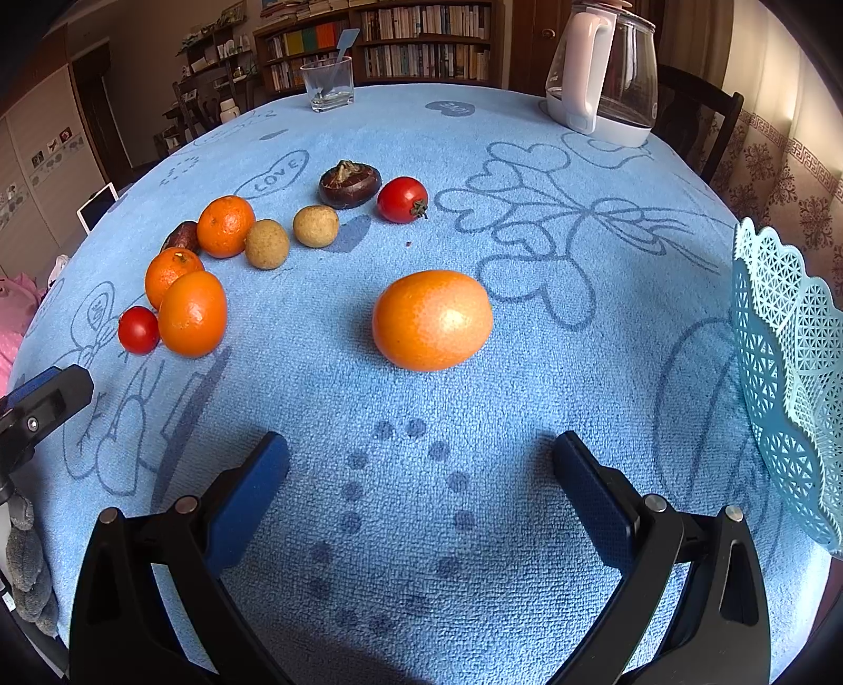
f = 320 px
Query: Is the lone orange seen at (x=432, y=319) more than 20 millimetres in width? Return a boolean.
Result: true
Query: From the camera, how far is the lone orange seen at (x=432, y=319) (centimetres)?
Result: 10.5
